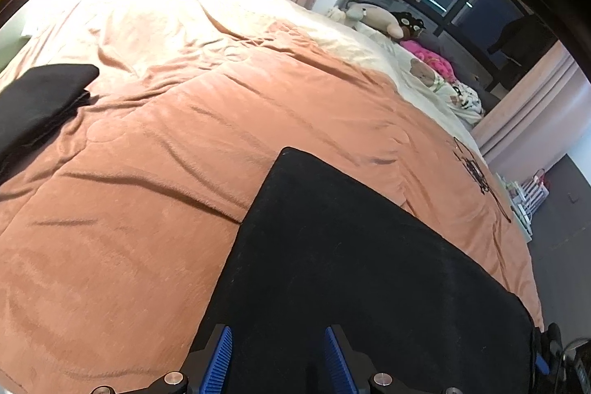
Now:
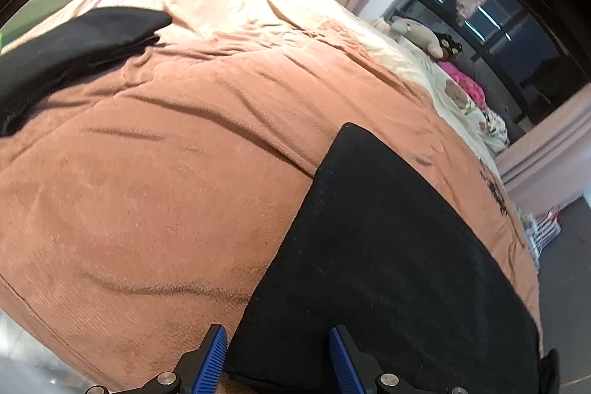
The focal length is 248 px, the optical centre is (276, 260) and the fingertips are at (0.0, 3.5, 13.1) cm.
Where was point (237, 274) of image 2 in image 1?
[169, 351]
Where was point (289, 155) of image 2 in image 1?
[217, 207]
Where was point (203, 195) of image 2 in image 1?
[134, 278]
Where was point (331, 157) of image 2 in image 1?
[262, 196]
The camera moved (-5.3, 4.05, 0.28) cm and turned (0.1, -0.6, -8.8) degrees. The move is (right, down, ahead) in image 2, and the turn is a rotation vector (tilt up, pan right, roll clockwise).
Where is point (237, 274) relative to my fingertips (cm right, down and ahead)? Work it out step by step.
Same point in image 1: (169, 351)
Lens distortion: too large to triangulate
Depth ≈ 14.4 cm
Right of the camera = (x - centre x) × depth / focal length = (237 - 276) × 14.4 / 248 = -2.3 cm
Down from the camera = (y - centre y) × depth / focal length = (274 - 260) × 14.4 / 248 = 0.8 cm
From the fingertips = (right, down, depth) - fingertips = (-2.3, 0.8, 14.4) - (0.0, 3.5, 13.1) = (-2.3, -2.7, 1.3) cm
Between the fingers? no
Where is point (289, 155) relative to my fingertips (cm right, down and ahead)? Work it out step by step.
Same point in image 1: (217, 207)
Lens distortion: small
Corrected for the turn = (217, 207) rotated by (-0.1, 0.6, 8.8) degrees = (228, 199)
Parallax in x = 228 - 289 = -61 px
Pixels from centre = 228 - 276 = -48 px
Depth = (focal length × move right - pixels from centre × move ahead) / parallax = (248 × (-5.3) - (-48) × 0.28) / (-61) = (-1314.4 - (-13.44)) / (-61) = -1300.96 / (-61) = 21.3 cm
Right of the camera ≈ 1.2 cm
Down from the camera ≈ -9.7 cm
From the fingertips = (right, down, depth) - fingertips = (1.2, -9.7, 21.3) - (0.0, 3.5, 13.1) = (1.2, -13.2, 8.2) cm
Between the fingers? no
